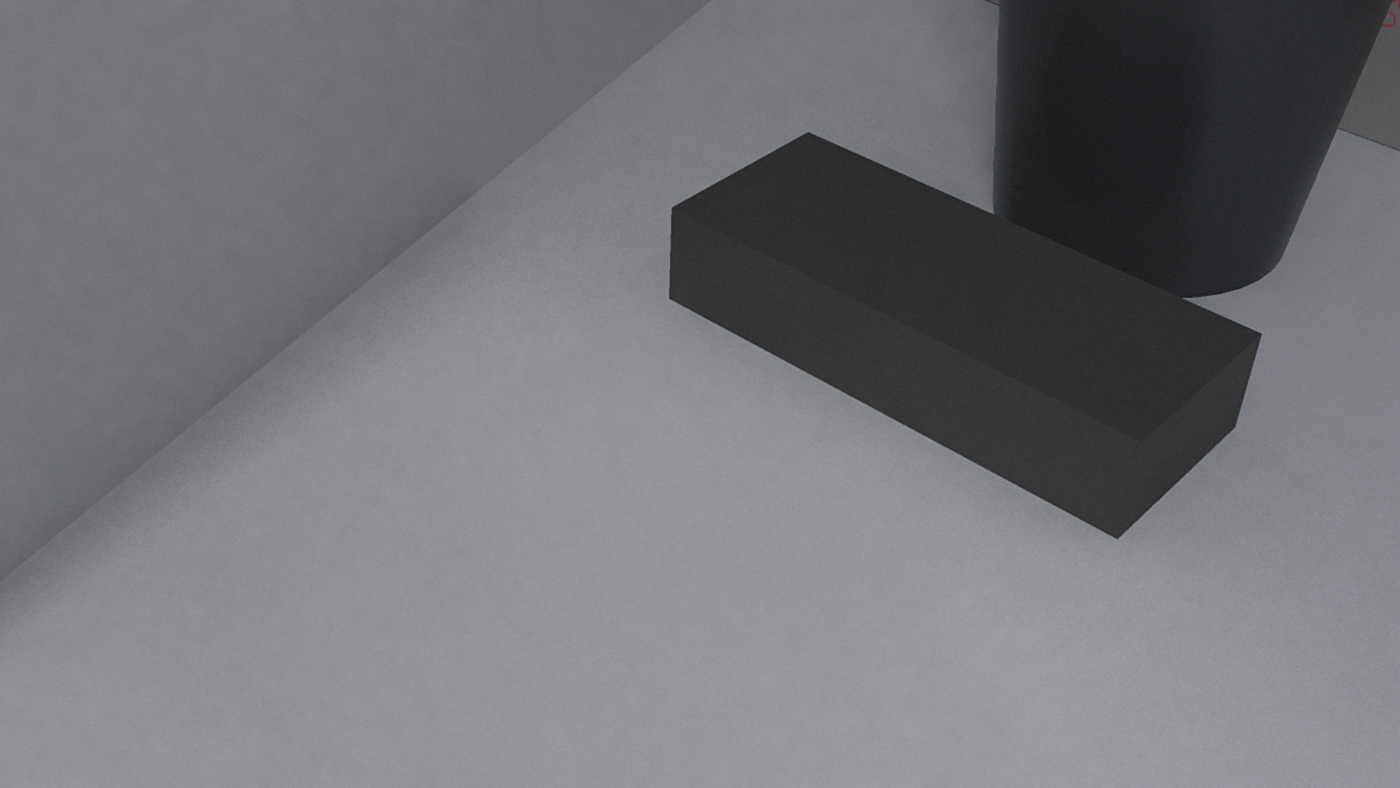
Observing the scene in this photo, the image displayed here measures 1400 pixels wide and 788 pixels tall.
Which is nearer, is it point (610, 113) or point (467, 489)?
point (467, 489)

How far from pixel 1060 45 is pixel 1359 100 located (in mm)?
105

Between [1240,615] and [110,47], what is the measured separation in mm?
180

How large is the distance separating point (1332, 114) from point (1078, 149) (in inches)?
1.74

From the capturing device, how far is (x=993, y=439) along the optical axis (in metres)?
0.27

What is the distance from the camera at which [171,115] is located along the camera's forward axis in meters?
0.25

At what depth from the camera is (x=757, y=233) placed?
294 mm

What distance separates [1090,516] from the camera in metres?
0.27

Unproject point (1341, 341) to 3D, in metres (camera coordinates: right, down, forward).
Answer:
(0.115, -0.009, 0.308)

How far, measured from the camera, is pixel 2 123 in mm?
223

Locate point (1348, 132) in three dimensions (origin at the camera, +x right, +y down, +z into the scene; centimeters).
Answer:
(14.0, -5.6, 37.0)

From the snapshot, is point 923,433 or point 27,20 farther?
point 923,433

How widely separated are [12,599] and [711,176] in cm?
16.0

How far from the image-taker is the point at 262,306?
28.6 centimetres

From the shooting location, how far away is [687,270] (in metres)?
0.30

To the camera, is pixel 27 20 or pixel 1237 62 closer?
pixel 27 20

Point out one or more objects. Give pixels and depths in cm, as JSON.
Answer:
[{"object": "block", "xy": [964, 327], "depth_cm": 27.4}]

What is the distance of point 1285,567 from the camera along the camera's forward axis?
0.854 ft
